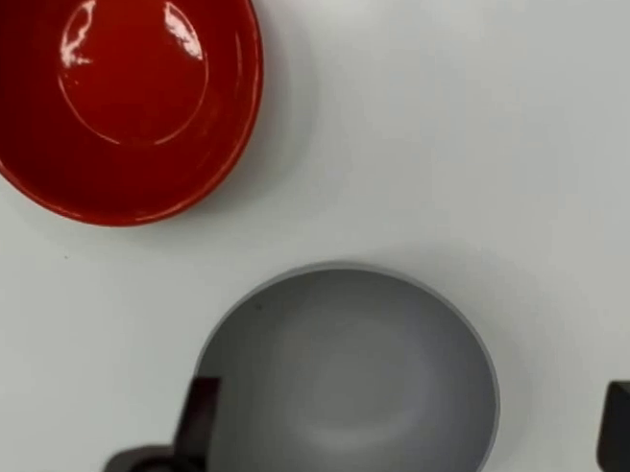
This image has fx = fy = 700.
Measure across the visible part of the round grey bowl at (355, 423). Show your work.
True size: about 17.4 cm
Opposite edges: (209, 340), (485, 459)
Size in pixels = sqrt((485 - 209)^2 + (459 - 340)^2) = 301 px
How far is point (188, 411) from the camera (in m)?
0.139
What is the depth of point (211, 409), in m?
0.143
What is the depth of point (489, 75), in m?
0.393
